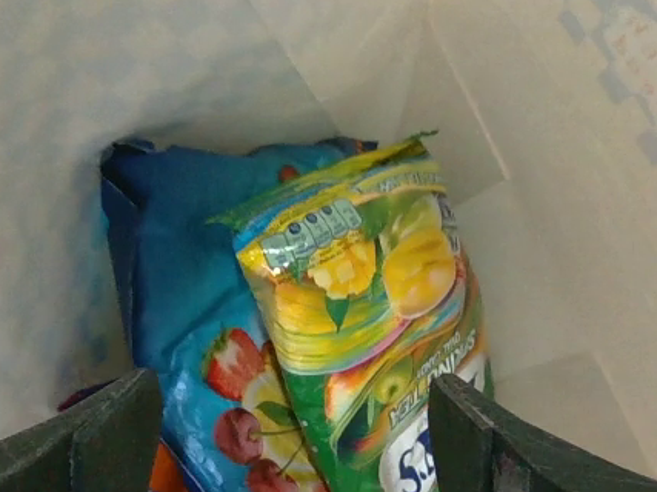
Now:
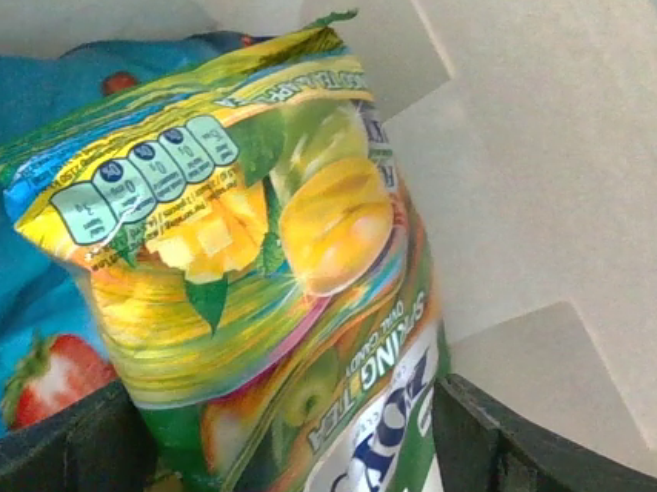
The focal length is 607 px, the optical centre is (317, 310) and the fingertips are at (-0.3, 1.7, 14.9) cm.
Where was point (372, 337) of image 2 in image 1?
[436, 353]
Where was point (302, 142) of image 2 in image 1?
[399, 217]
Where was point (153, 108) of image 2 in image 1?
[311, 192]
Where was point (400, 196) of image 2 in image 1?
[461, 258]
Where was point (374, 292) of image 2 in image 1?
[440, 322]
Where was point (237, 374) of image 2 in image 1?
[349, 359]
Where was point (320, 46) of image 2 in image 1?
[411, 153]
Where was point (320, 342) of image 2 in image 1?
[402, 349]
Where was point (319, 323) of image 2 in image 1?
[402, 336]
